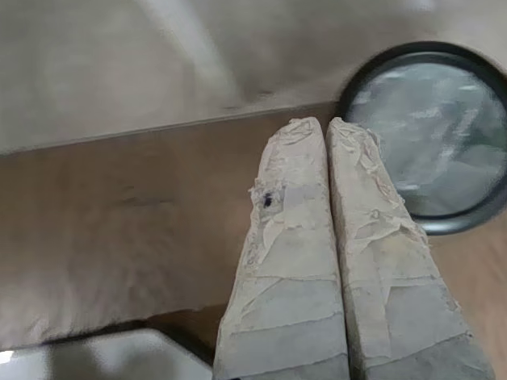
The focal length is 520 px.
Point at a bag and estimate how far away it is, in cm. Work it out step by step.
Position in the image: (433, 131)
Edge pixels: (399, 69), (483, 199)
Span in pixels = √((483 - 399)² + (199 - 69)²) = 155 px
Actual span ≈ 16.8 cm
Distance from the camera = focal length × actual span / span in pixels = 520 × 16.8 / 155 = 56.4 cm
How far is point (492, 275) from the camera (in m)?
0.823
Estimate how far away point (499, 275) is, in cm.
82.1
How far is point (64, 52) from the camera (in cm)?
99.6
